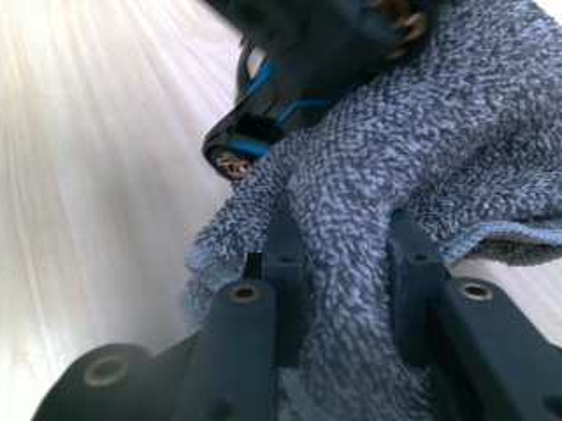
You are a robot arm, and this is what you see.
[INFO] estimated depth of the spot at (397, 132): 8.2 cm
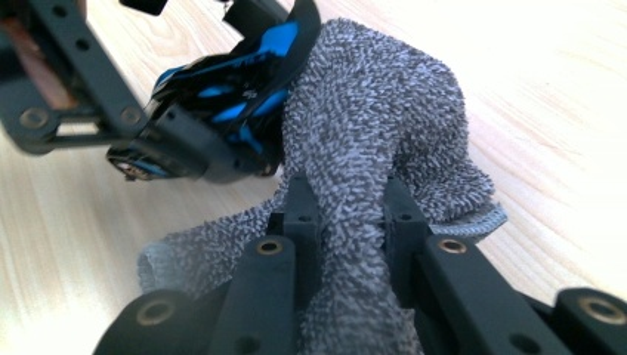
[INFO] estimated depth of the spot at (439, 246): 7.1 cm
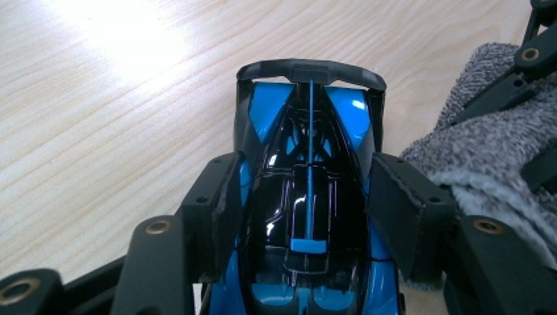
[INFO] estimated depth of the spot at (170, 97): 16.6 cm
